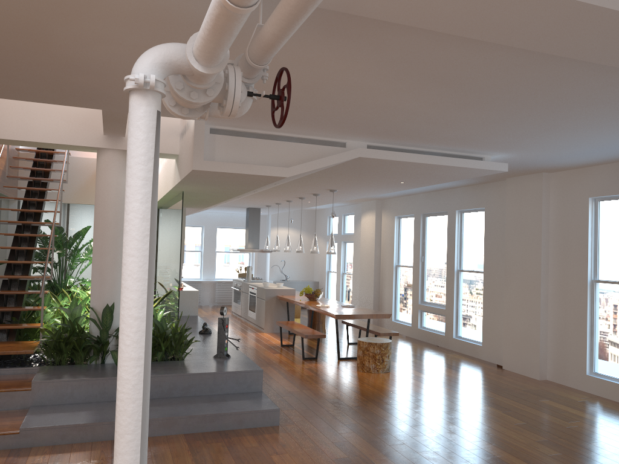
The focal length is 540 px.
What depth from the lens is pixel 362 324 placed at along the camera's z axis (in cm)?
886

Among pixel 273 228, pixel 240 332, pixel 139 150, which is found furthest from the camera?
pixel 273 228

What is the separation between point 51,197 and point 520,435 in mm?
8088

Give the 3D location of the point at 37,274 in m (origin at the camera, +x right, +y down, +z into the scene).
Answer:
(-4.67, 0.73, 9.20)

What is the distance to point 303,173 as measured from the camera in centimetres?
519

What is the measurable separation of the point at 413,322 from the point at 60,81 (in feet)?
25.8

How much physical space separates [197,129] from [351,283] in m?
8.70

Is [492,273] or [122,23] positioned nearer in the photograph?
[122,23]

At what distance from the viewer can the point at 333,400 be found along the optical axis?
5695 millimetres

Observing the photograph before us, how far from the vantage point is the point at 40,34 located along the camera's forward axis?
113 inches

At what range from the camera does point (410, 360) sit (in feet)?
26.1

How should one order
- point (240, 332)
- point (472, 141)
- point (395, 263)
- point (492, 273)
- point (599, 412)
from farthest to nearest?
point (395, 263) > point (240, 332) > point (492, 273) > point (599, 412) > point (472, 141)

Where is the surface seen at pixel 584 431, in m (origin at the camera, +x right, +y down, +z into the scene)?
(2.53, 1.84, 4.94)

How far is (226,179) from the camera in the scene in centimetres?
533

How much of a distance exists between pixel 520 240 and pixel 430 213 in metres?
2.55

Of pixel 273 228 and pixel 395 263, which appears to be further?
pixel 273 228

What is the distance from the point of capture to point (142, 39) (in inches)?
114

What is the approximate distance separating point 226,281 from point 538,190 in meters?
9.55

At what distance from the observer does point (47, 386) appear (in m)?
4.73

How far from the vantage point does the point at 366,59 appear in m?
3.10

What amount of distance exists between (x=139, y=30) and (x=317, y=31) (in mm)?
925

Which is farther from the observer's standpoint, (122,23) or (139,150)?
(122,23)

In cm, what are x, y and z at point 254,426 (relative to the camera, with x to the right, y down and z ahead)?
(-49, 173, 476)
